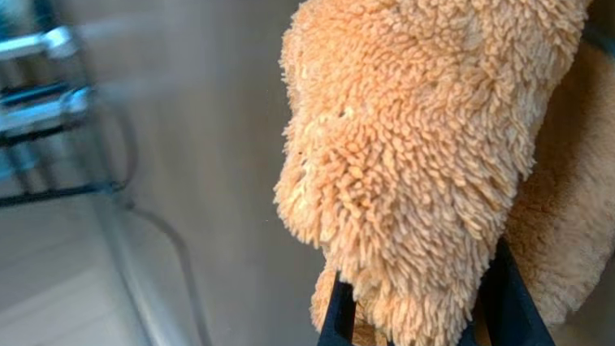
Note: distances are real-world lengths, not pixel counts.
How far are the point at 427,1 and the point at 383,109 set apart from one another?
22mm

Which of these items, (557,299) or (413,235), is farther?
(557,299)

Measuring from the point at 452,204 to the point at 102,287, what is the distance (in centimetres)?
237.1

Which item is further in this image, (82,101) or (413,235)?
(82,101)

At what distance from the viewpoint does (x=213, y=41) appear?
0.398 metres

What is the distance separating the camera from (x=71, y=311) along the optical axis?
2225 mm

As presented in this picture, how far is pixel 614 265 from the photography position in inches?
5.88

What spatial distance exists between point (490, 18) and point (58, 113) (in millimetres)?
1194

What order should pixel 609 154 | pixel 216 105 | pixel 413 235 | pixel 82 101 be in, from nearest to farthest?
pixel 413 235 < pixel 609 154 < pixel 216 105 < pixel 82 101

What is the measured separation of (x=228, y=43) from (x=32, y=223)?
6.425ft

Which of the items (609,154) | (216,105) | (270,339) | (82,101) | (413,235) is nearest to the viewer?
(413,235)

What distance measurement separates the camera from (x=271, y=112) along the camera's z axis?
1.147 feet

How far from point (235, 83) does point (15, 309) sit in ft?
6.984

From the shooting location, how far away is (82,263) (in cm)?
217.7

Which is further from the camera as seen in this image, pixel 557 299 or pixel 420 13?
pixel 557 299

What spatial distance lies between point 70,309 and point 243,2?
2202mm

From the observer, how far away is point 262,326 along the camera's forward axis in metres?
0.574

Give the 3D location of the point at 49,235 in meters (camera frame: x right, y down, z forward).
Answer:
(-0.964, 0.243, 2.092)

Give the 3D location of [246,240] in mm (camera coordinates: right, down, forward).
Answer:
(-58, 67, 518)

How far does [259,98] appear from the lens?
1.173ft

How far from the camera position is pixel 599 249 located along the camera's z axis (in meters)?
0.118

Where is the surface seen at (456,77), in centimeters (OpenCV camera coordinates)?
(2.5, -1.6, 8.7)

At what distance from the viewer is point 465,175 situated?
0.084m
